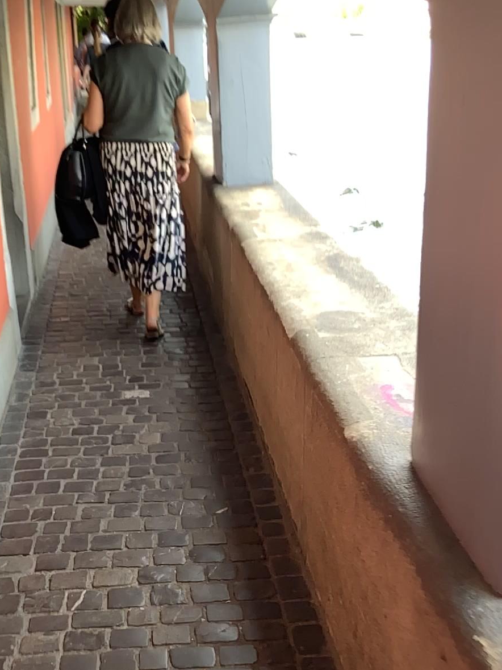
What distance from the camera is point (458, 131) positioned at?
143cm

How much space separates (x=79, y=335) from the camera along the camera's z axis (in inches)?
183

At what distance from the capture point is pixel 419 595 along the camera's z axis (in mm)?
1506

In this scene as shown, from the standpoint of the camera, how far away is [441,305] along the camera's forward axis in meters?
1.52

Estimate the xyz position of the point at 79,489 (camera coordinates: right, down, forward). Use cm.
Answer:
(-58, 52, 300)

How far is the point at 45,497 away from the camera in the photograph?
2.95 m

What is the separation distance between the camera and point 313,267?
3.35m

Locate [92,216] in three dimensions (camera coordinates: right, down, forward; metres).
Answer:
(-0.81, -0.61, 4.63)

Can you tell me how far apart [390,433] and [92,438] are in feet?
5.63

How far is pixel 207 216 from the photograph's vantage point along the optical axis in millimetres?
4860

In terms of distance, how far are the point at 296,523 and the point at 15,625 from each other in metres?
0.85

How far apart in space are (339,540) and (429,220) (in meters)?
0.85

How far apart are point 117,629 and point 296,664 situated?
0.47m

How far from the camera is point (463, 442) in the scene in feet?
4.86

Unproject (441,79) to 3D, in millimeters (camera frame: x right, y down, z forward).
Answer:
(301, -403, 1475)

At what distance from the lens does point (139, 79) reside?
4.38 metres
